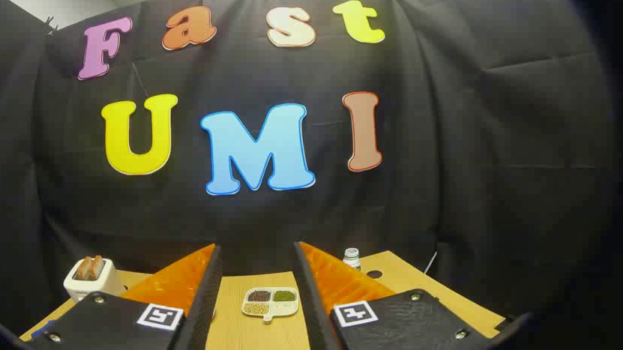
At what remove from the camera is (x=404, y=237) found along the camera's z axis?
0.909 metres

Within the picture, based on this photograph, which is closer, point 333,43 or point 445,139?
point 333,43

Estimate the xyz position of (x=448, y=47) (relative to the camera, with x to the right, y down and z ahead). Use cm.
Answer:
(59.9, -53.8, 72.2)

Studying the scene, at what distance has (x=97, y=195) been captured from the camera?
1.850ft

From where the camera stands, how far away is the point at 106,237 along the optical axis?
587mm

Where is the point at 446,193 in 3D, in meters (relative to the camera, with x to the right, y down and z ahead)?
(0.549, 0.104, 0.859)

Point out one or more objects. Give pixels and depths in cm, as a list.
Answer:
- white toaster [91,279]: 33.9 cm
- small white bottle [351,257]: 60.2 cm

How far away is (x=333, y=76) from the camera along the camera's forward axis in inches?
29.73

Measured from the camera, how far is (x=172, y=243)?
665 mm

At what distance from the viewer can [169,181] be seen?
642mm

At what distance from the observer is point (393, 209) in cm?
88.5

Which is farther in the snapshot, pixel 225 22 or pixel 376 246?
pixel 376 246

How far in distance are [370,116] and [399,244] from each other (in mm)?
595

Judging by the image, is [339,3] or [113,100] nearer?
[113,100]

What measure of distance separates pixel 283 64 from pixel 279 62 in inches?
0.53

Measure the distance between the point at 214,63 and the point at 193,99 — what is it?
0.497 feet

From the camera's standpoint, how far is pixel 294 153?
0.741 metres

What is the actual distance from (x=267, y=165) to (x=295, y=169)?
9.0cm
